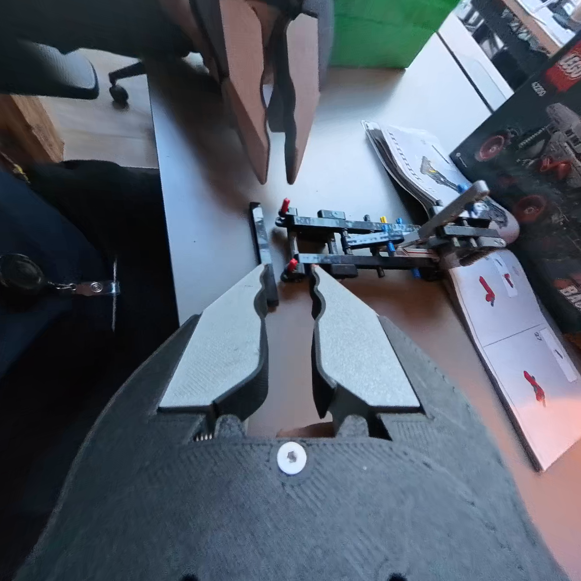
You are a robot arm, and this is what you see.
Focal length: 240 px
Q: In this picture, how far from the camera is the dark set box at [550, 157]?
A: 252 millimeters
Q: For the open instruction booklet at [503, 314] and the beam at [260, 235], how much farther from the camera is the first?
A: 63 millimeters
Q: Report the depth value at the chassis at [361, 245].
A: 191 millimeters
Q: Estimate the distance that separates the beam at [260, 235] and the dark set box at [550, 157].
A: 314 millimeters
